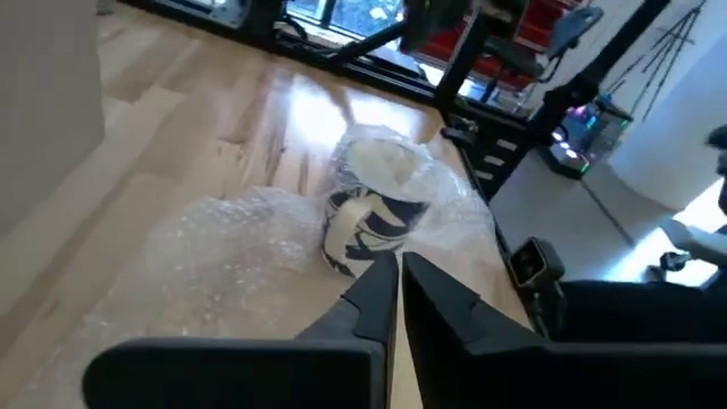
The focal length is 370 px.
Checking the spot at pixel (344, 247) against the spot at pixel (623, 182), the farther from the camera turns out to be the spot at pixel (623, 182).
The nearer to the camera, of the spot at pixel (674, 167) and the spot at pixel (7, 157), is the spot at pixel (7, 157).
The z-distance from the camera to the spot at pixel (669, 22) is 3.23m.
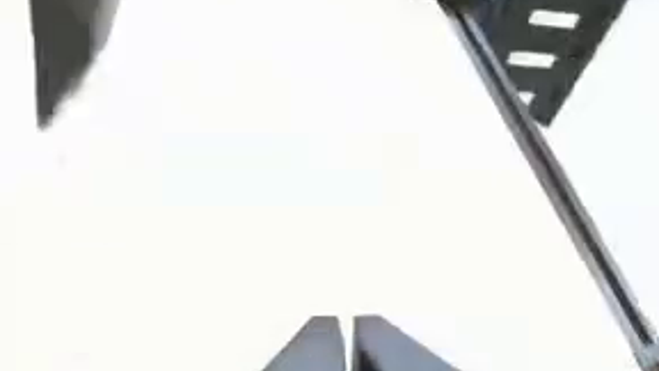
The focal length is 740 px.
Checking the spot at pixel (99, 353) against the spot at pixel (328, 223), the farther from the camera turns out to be the spot at pixel (328, 223).
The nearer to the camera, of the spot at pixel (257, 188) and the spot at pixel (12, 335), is the spot at pixel (12, 335).
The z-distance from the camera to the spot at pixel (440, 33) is 0.47m.
